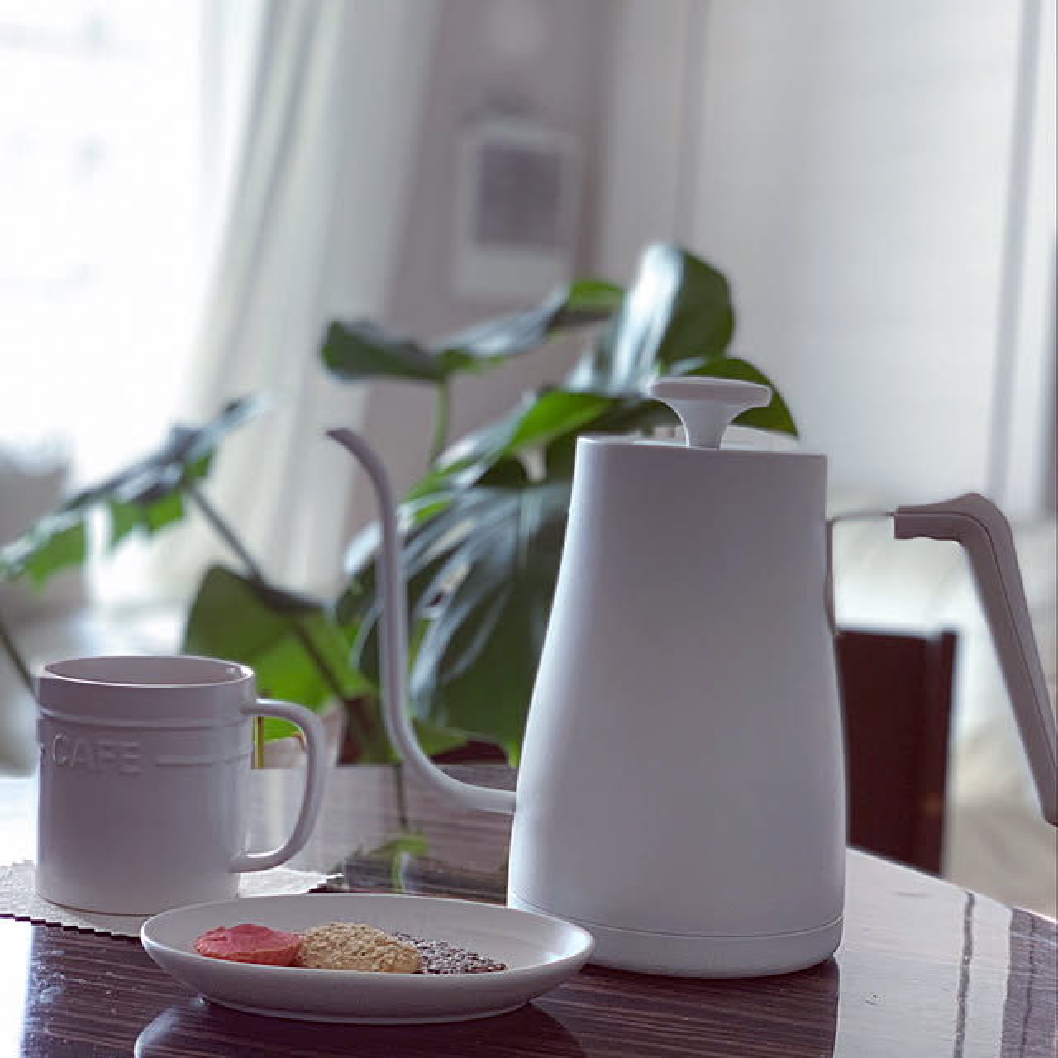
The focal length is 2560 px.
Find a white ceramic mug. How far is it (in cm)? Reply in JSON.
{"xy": [154, 781], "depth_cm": 97.7}
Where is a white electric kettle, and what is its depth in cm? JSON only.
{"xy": [698, 696], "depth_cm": 95.0}
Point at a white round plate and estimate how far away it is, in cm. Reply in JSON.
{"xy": [372, 992], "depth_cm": 86.9}
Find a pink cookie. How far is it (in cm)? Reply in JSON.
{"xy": [248, 944], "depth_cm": 90.1}
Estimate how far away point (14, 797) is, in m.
1.236
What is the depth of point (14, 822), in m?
1.179
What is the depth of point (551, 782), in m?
0.973
